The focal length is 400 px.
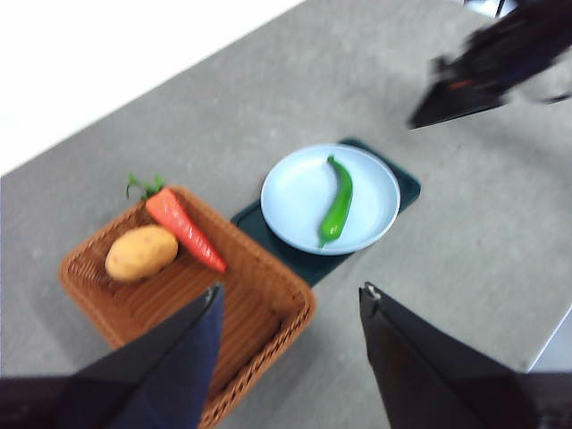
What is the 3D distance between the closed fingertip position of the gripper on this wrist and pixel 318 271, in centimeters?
41.9

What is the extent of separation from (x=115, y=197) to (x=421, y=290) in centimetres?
48.9

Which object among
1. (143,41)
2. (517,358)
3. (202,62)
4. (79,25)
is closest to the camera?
(517,358)

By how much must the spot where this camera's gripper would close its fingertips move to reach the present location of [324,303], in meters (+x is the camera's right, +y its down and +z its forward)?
(0.041, 0.087, 0.389)

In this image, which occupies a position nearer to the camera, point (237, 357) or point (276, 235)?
point (237, 357)

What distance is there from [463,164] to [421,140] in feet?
0.261

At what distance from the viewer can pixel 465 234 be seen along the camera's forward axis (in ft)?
1.863

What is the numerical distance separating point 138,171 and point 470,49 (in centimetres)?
53.0

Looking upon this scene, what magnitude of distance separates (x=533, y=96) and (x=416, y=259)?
0.410m

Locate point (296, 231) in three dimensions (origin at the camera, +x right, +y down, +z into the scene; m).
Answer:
(0.005, 0.024, 0.589)

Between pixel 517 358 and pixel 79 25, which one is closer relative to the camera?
pixel 517 358

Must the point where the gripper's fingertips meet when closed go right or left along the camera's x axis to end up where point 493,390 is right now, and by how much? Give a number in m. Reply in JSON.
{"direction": "right", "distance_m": 0.028}

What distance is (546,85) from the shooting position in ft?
2.412

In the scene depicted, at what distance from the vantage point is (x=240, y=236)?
52.6cm

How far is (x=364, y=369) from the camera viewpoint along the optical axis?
0.262 feet

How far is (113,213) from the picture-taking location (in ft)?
2.098

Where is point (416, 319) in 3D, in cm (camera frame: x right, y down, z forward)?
(2.8, 2.4, 9.2)

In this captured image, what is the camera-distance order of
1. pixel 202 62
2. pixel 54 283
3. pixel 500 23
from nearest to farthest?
pixel 500 23, pixel 54 283, pixel 202 62

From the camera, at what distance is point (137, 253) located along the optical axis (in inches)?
20.27

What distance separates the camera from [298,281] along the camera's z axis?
0.471 metres

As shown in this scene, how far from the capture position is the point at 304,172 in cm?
65.6

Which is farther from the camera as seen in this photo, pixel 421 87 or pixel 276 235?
pixel 421 87

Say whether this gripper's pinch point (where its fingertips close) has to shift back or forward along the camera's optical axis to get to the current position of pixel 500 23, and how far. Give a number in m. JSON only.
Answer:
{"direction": "forward", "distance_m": 0.258}

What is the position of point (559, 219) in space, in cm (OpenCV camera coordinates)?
(37.3, 0.6, 57.1)

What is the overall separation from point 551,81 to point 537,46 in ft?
1.489

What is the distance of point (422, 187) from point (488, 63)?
0.247m

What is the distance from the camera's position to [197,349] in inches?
3.67
